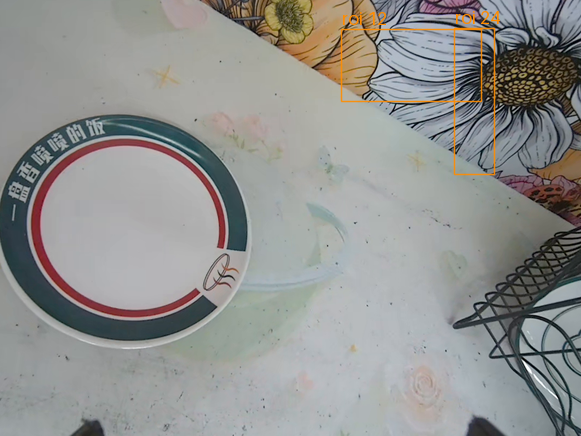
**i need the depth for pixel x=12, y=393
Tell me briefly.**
Looking through the camera, pixel x=12, y=393 is about 8.7 in away.

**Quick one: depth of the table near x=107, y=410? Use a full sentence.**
The camera is separated from the table near x=107, y=410 by 9.4 in.

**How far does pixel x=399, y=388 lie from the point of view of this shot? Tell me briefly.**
Pixel x=399, y=388 lies at roughly 13.6 in from the camera.

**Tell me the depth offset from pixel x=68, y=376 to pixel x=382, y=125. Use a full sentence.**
The camera's distance to pixel x=382, y=125 is greater than its distance to pixel x=68, y=376 by 10.2 in.

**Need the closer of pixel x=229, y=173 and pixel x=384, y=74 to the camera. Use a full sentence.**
Of pixel x=229, y=173 and pixel x=384, y=74, the one in front from the camera's view is pixel x=229, y=173.

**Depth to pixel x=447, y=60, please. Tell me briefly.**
The camera sees pixel x=447, y=60 at a depth of 17.4 in.

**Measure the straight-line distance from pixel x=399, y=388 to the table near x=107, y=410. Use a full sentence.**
In the real scene, pixel x=399, y=388 and the table near x=107, y=410 are separated by 10.0 in, point to point.

